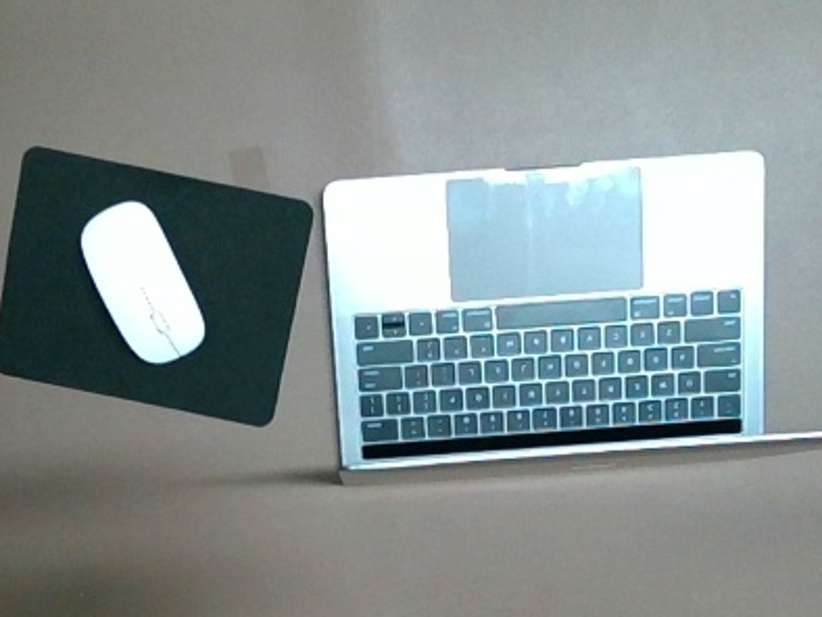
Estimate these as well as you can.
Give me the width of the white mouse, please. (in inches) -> Approx. 2.2 inches
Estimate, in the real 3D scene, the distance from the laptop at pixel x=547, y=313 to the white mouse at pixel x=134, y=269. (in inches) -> Approx. 11.3 inches
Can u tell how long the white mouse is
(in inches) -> Approx. 4.4 inches
